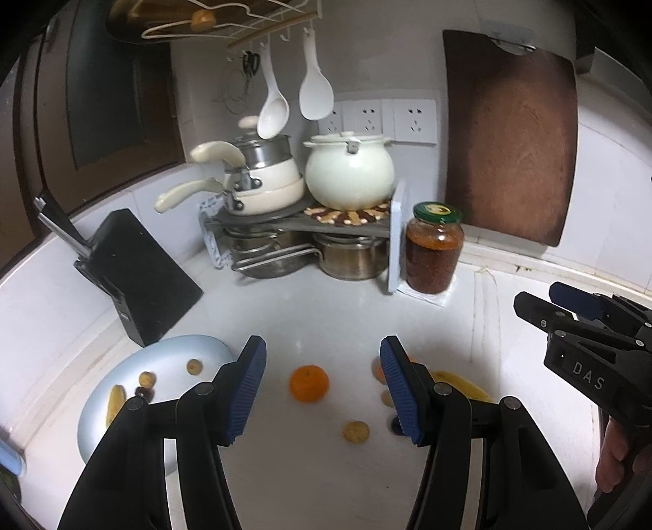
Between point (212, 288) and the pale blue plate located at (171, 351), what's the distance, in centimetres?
About 18.8 cm, straight-line.
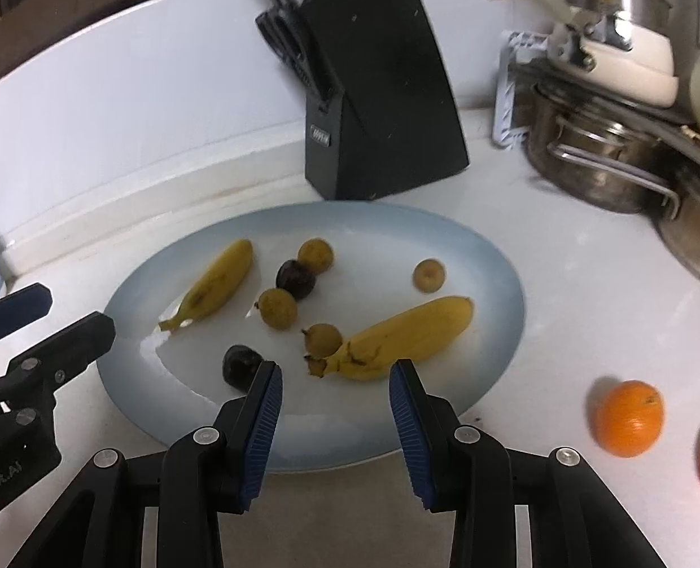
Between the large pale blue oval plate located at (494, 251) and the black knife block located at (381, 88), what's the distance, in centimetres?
About 16.4 cm, straight-line.
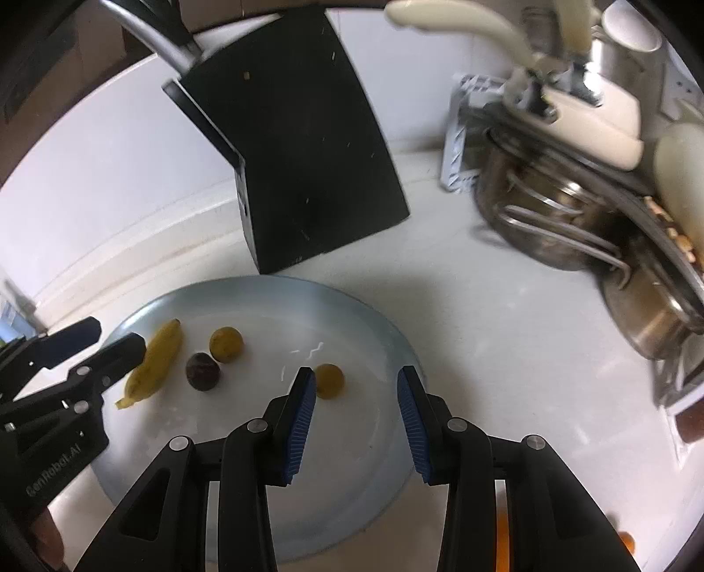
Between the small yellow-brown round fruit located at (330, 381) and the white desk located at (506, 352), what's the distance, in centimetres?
About 13.9 cm, straight-line.
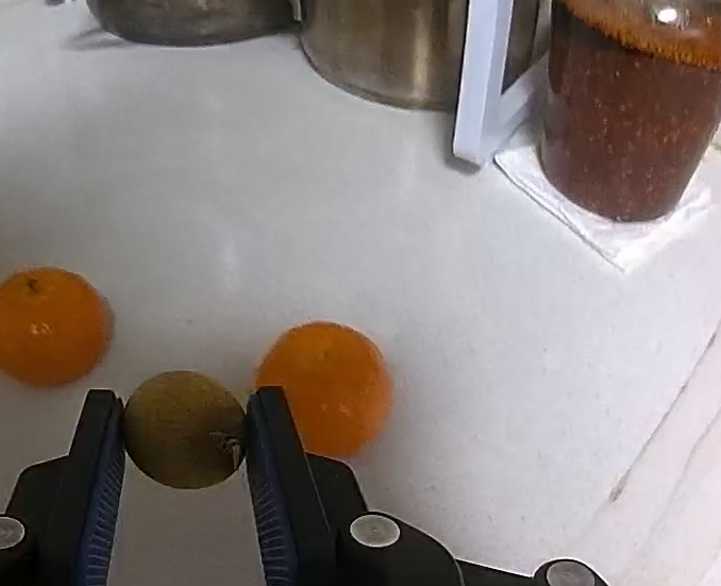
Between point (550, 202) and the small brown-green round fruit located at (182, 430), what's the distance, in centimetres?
About 25.9 cm, straight-line.
